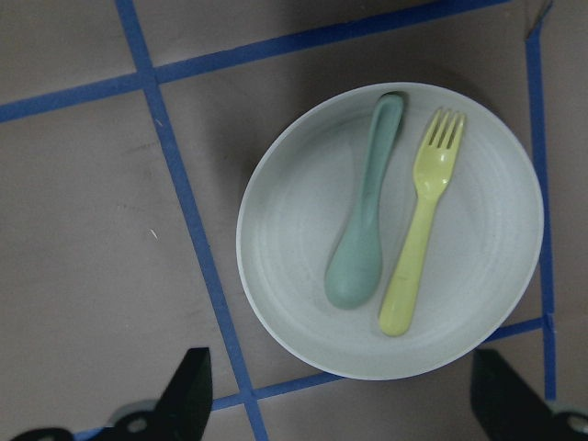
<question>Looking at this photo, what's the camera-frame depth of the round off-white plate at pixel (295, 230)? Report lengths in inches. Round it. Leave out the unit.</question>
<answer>12</answer>
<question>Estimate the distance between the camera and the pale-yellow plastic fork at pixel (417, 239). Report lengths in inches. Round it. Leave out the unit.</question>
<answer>11</answer>
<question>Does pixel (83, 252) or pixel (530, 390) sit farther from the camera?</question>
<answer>pixel (83, 252)</answer>
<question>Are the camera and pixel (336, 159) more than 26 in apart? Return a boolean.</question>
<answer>false</answer>
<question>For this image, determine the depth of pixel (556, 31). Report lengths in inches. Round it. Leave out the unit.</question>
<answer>11</answer>
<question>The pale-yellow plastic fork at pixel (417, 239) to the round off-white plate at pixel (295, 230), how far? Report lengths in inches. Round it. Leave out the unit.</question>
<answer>3</answer>
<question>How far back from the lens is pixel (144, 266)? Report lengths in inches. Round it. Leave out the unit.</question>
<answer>12</answer>
